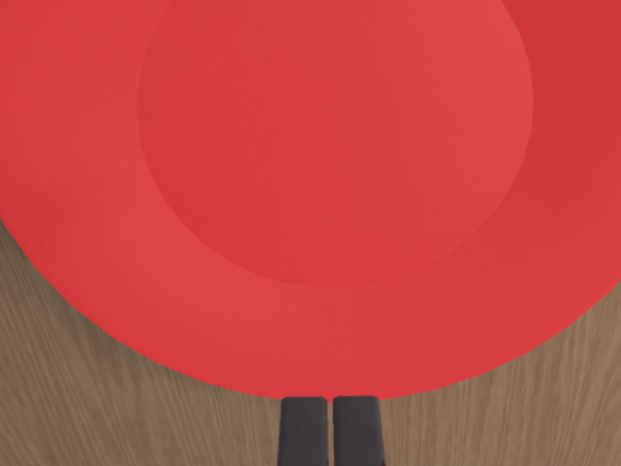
Which is the closer of the two, the spot at pixel x=365, y=386 or the plate at x=332, y=151? plate at x=332, y=151
I want to know how far the spot at pixel x=178, y=82 is from the spot at pixel x=188, y=148. Use millimeters. 26
For the log: distance between the plate at x=332, y=151 and the spot at pixel x=549, y=277, in millimeters? 104
How far from the spot at pixel x=331, y=258 is the spot at pixel x=232, y=161, in millimeters? 60
how far away is the spot at pixel x=331, y=258 from the camera in this shot
Use millimeters. 267
depth of the spot at pixel x=232, y=161
Use millimeters. 242
